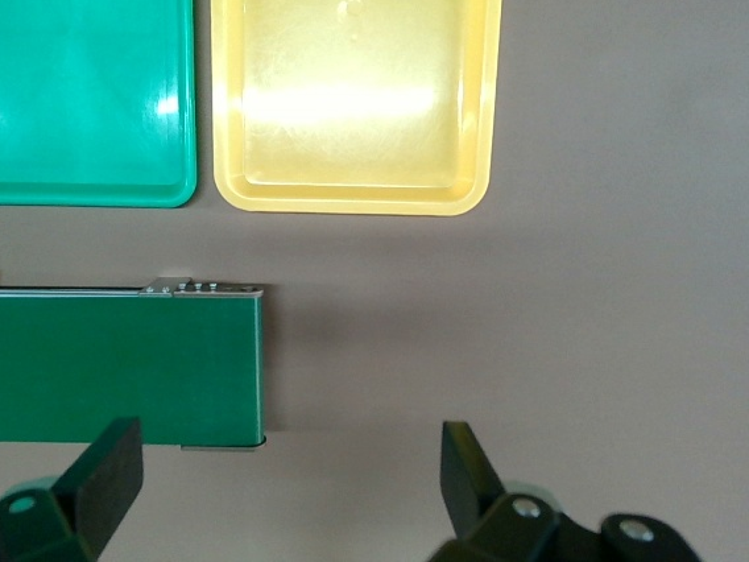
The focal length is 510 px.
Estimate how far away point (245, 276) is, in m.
0.54
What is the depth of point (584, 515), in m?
0.58
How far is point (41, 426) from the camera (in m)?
0.49
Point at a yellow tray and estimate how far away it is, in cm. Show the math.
Position in the image: (358, 34)
Opposite edges: (214, 71), (496, 71)
Size in the image = 496 − 214 = 282 px
Physical size ≈ 26.4 cm
Distance = focal length × physical size / size in the image = 510 × 26.4 / 282 = 47.7 cm
